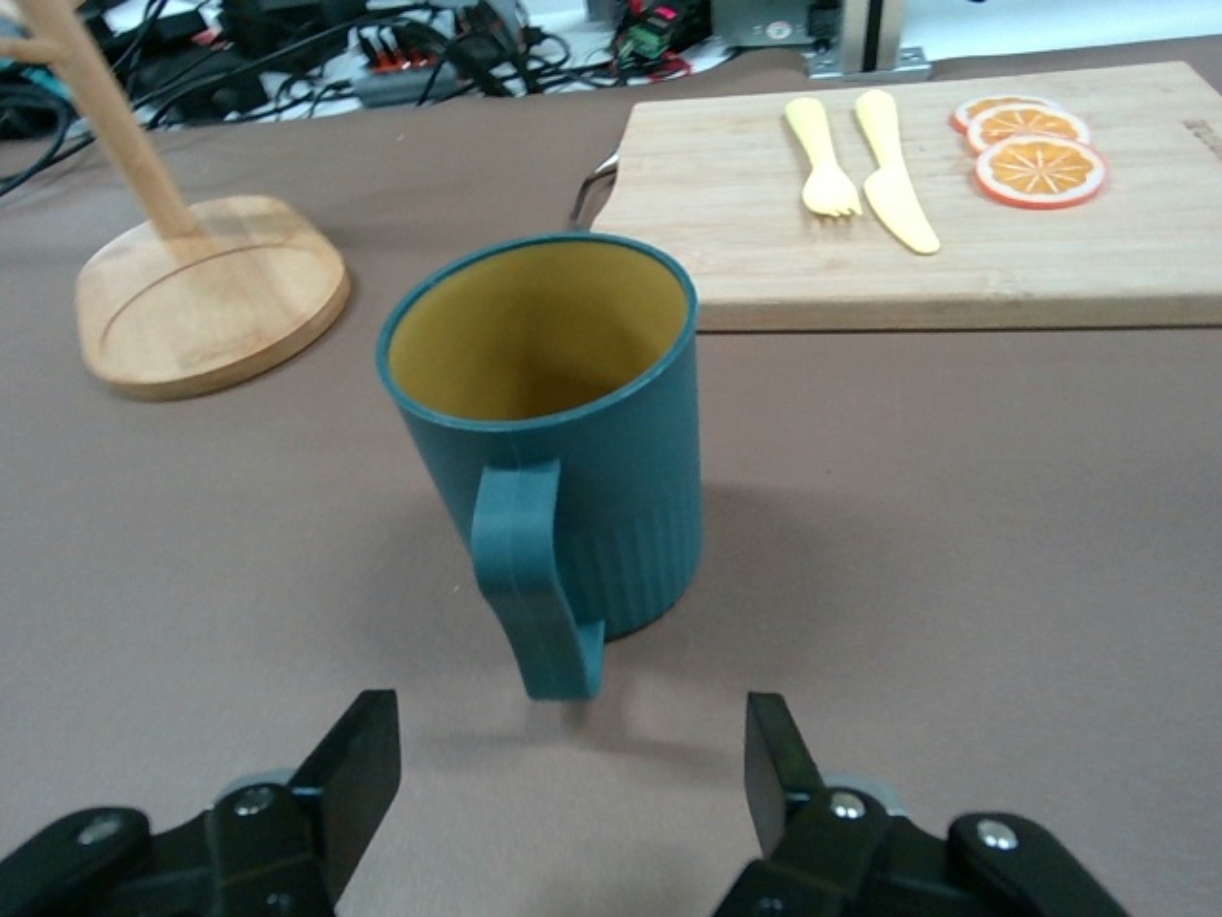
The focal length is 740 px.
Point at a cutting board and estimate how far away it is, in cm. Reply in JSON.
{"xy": [711, 180], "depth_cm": 40.4}
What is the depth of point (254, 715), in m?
0.228
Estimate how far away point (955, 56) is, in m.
0.537
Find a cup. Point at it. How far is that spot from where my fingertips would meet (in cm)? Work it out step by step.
Where the fingertips would meet: pixel (570, 746), depth ≈ 16.4 cm
Cup: pixel (537, 363), depth ≈ 25.0 cm
Ahead = object depth − fingertip depth = 25.0 − 16.4 = 8.6 cm
Right of the fingertips ≈ -1.6 cm
Down from the fingertips ≈ -9.7 cm
Total distance = √(ahead² + right² + down²) = √(8.6² + (-1.6)² + (-9.7)²) = 13.1 cm
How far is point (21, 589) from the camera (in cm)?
27.9
